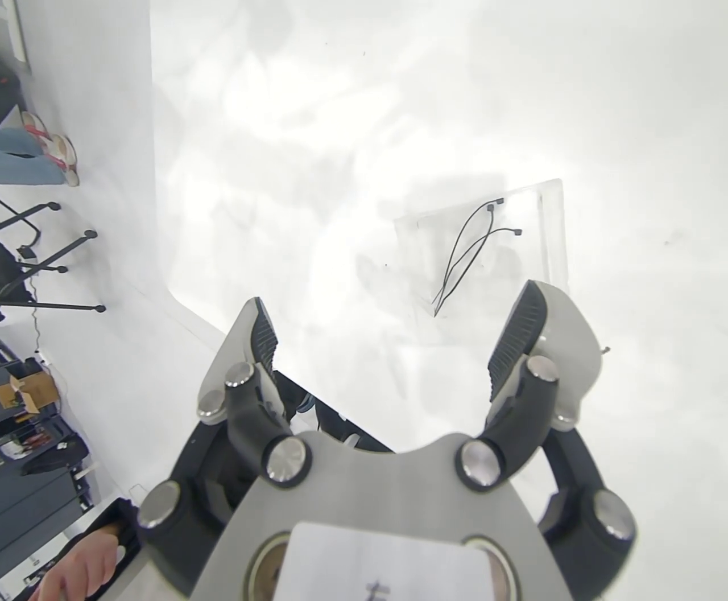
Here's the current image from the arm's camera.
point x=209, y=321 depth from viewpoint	33.7 cm
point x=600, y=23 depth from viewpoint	13.7 cm
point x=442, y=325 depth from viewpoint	21.6 cm
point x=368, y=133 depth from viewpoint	19.7 cm
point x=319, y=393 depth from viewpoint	29.9 cm
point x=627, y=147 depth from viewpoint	14.5 cm
